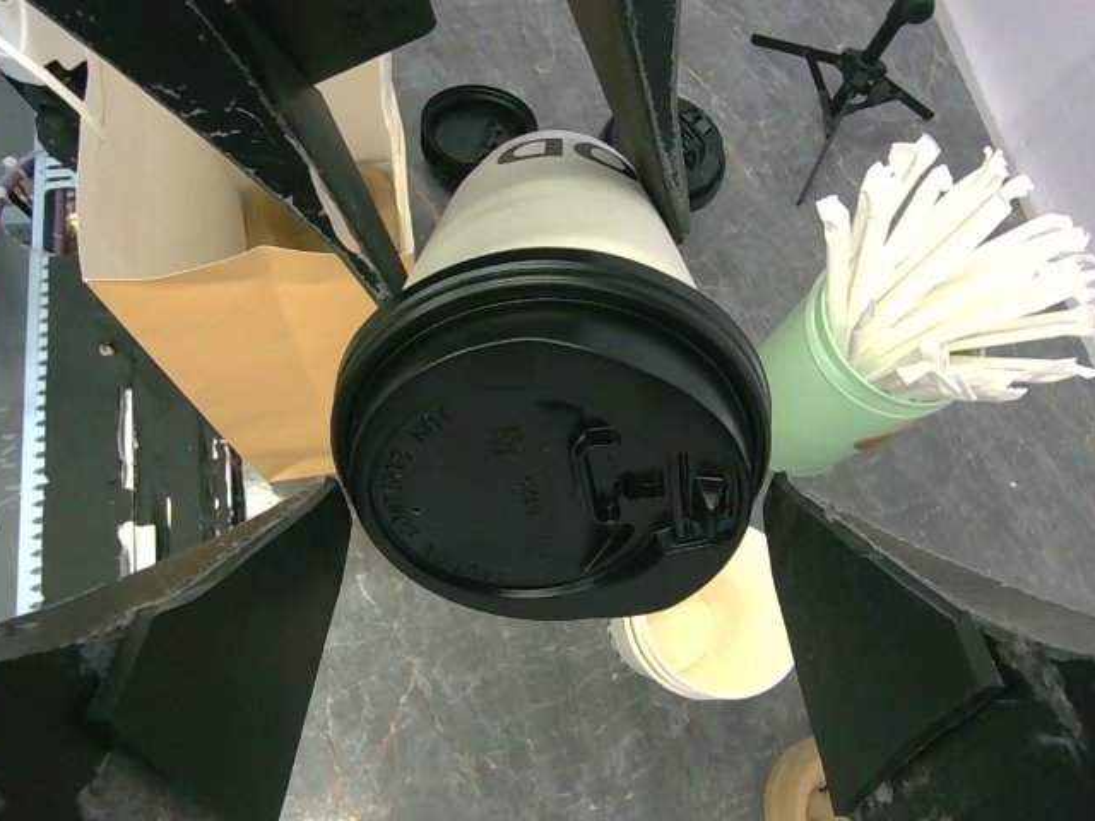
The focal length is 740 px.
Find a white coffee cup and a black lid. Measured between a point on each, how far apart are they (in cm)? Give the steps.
White coffee cup: pixel (709, 649), depth ≈ 46.3 cm
Black lid: pixel (553, 394), depth ≈ 12.6 cm
Difference across the image ≈ 17.8 cm
Depth difference = 46.3 - 12.6 = 33.7 cm
Total distance = √(difference across the image² + depth difference²) = √(17.8² + 33.7²) = 38.1 cm
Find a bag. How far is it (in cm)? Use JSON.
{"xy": [211, 269], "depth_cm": 26.0}
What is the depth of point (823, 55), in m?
0.652
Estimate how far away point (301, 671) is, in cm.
12.4
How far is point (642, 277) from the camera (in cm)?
12.6
